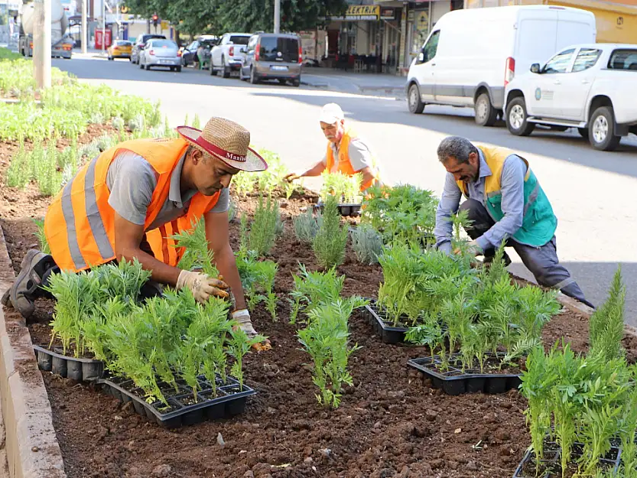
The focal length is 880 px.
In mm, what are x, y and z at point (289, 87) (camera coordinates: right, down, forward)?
(-1048, -5460, 31729)

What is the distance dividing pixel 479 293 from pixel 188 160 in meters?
1.43

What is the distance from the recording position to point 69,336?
12.4 feet

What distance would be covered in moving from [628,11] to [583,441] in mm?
21168

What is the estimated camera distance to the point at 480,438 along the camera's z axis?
3287 mm

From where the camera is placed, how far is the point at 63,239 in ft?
14.6

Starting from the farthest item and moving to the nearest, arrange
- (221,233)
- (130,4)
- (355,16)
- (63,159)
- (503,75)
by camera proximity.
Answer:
1. (130,4)
2. (355,16)
3. (503,75)
4. (63,159)
5. (221,233)

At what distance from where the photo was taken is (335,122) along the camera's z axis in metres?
7.65

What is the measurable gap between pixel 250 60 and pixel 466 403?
3033 centimetres

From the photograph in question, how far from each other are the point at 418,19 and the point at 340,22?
35.1 feet

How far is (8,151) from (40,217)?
143 inches

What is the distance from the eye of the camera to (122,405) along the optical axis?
11.7 ft

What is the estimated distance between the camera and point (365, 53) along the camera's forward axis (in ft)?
161

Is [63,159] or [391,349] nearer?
[391,349]

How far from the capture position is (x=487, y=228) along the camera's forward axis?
6.09m

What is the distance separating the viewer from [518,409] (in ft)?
11.7

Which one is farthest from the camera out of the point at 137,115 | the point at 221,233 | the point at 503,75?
the point at 503,75

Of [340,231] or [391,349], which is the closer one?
[391,349]

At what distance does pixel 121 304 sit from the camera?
3482mm

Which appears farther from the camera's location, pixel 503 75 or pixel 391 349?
pixel 503 75

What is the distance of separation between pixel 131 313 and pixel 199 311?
29 cm

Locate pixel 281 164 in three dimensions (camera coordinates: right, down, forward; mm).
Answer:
(-367, -741, 8795)

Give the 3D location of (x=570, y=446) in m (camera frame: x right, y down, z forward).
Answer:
(0.80, 0.66, 2.82)
